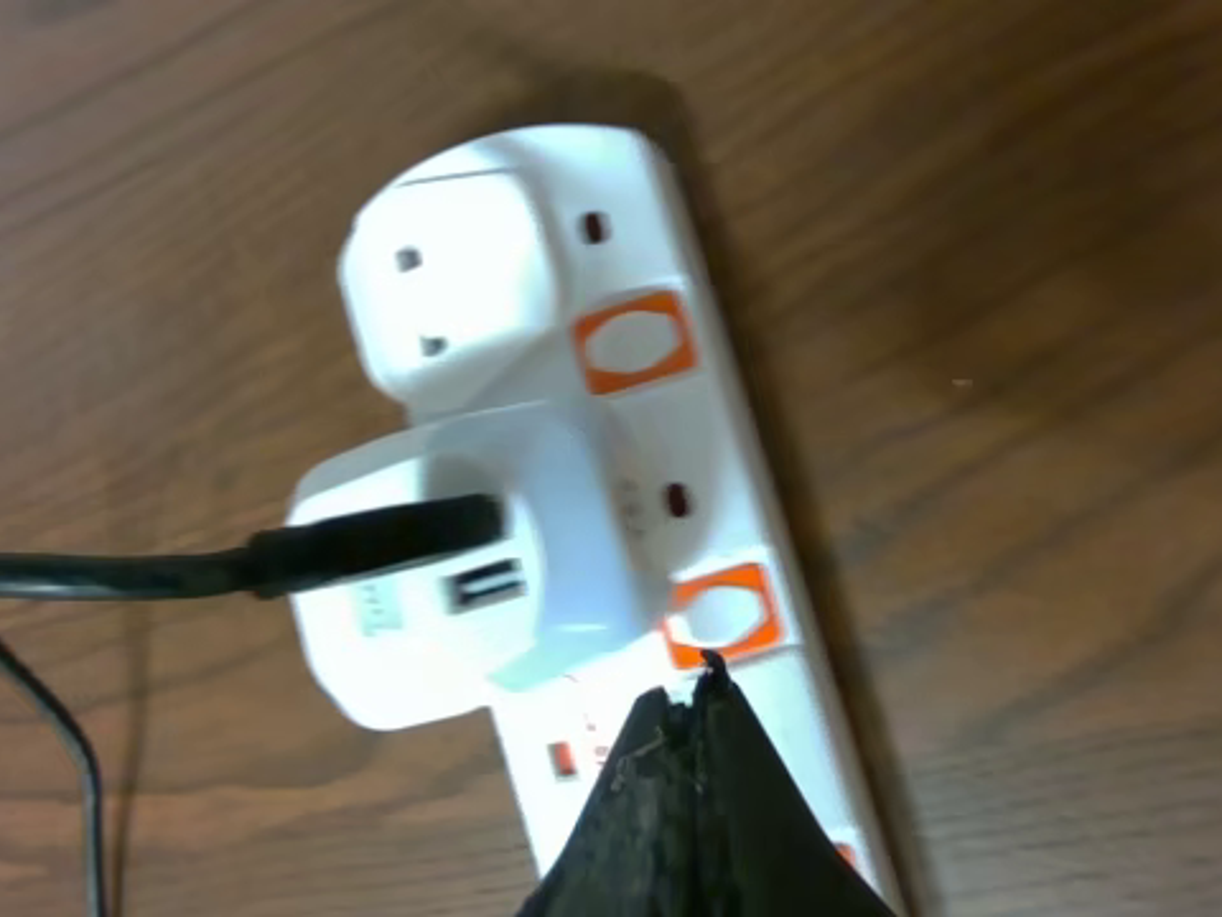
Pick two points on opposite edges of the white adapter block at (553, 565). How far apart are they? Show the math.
Real size ~ 8.8 cm
Edge pixels: (306, 643), (773, 497)
Size in pixels = sqrt((773 - 306)**2 + (643 - 497)**2) = 489 px
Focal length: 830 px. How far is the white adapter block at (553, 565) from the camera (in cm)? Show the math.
Depth = focal length * real size / size in pixels = 830 * 8.8 / 489 = 14.9 cm
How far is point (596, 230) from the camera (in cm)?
15.9
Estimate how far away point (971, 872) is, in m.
0.16
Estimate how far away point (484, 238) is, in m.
0.16
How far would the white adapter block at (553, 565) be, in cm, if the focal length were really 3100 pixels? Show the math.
Depth = focal length * real size / size in pixels = 3100 * 8.8 / 489 = 55.8 cm
